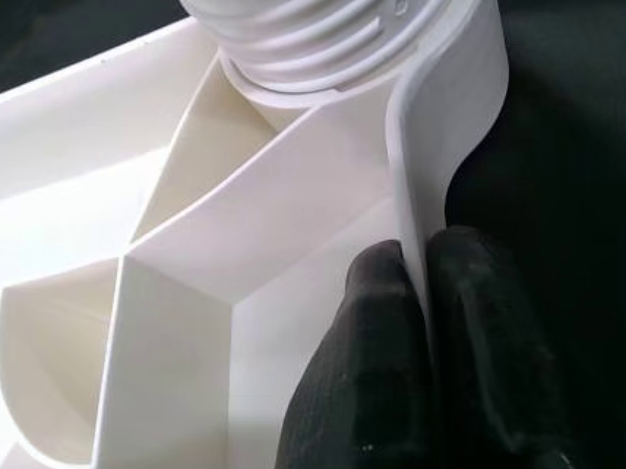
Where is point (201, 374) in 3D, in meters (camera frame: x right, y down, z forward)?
(-0.025, 0.032, 0.142)

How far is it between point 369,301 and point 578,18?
10.4 centimetres

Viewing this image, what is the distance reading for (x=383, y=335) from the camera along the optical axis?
0.065 m

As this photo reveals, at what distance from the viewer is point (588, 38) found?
0.131 meters

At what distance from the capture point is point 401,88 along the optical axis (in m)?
0.100

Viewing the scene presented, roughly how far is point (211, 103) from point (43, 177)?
103 millimetres

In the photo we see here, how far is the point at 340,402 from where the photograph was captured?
61 mm

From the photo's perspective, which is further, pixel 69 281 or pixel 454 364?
pixel 69 281

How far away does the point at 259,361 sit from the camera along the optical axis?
145 mm

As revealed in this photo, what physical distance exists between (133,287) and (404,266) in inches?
3.06

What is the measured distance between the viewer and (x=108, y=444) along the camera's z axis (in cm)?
11.4

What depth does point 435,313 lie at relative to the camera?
7.4 centimetres

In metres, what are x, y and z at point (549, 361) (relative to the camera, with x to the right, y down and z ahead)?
(0.024, 0.013, 0.059)

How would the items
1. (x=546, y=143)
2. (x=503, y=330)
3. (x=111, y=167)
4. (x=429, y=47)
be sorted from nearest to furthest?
(x=503, y=330) < (x=429, y=47) < (x=546, y=143) < (x=111, y=167)

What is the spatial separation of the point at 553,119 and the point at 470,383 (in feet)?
0.286

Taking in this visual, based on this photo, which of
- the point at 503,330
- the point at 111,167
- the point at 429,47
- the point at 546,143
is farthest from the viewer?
the point at 111,167

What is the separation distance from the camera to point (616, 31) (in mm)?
129

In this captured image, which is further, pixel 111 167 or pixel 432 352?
pixel 111 167

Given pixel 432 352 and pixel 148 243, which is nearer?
pixel 432 352

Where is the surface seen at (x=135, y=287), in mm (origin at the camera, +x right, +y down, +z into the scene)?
(-39, 11, 138)

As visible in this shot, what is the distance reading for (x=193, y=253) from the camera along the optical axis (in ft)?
0.466

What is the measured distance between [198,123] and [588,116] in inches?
3.63

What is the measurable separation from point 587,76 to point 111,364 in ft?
0.390
